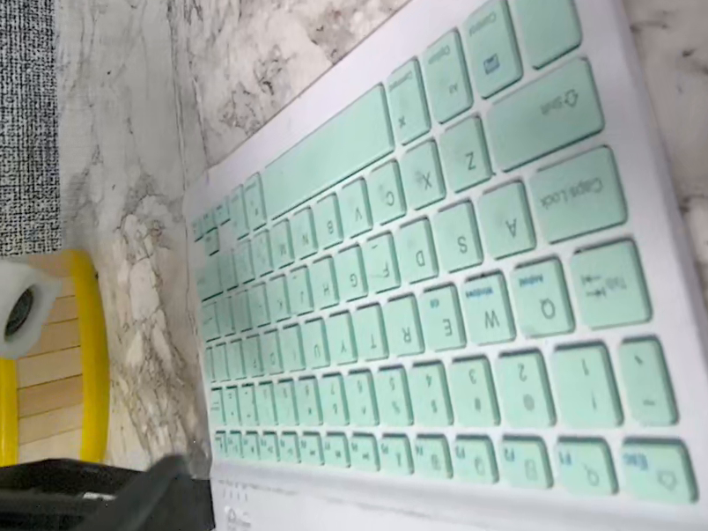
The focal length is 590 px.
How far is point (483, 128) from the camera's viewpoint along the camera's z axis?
128 millimetres

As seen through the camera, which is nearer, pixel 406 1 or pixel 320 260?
pixel 406 1

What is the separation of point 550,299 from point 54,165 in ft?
2.09

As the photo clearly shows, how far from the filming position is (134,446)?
421 millimetres

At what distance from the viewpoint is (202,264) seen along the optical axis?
0.29 m

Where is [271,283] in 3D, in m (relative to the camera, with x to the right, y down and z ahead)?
(-0.027, 0.005, 0.230)

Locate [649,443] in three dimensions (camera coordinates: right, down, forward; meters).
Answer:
(0.052, 0.029, 0.100)

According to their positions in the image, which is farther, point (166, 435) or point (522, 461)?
point (166, 435)

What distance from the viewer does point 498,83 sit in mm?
123

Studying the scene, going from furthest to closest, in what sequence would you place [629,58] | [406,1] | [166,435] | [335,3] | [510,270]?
[166,435]
[335,3]
[406,1]
[510,270]
[629,58]

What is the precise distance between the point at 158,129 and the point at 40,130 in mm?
342

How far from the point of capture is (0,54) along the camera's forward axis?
2.016 ft

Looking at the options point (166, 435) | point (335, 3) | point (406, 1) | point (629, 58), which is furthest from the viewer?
point (166, 435)

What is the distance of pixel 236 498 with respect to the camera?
0.27 m

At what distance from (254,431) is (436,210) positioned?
13.6 cm

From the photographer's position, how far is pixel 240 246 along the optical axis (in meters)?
0.25

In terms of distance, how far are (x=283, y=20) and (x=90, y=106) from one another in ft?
1.09

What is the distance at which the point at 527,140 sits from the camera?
0.384 feet

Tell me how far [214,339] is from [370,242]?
0.13 m

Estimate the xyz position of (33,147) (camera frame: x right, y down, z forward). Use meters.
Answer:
(-0.297, -0.112, 0.642)

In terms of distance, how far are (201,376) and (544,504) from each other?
0.21m

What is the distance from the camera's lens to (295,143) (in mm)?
208

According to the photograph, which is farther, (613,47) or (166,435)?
(166,435)
